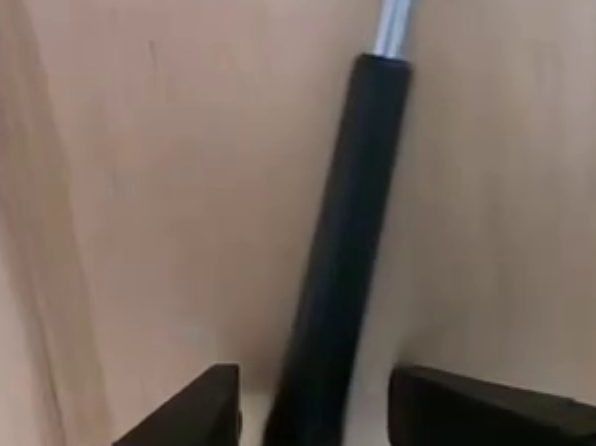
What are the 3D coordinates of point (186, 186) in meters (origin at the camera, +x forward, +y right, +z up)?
(0.085, -0.014, 0.005)

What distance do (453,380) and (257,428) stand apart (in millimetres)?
32

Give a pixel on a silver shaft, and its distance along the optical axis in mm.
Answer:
(399, 3), 77 mm

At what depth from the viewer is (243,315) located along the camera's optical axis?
3.53 inches

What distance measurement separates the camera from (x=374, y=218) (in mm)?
84

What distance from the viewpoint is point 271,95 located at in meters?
0.080

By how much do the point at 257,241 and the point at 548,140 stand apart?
0.037m

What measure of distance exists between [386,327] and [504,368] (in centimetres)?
1.7

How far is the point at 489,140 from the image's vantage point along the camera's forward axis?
7.9cm

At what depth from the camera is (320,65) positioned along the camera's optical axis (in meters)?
0.079

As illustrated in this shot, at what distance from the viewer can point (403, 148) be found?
0.082 m

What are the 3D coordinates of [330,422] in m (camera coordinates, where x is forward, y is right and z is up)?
(0.093, 0.005, -0.029)

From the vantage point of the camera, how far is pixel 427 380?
0.081 meters

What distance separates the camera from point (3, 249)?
0.090 m
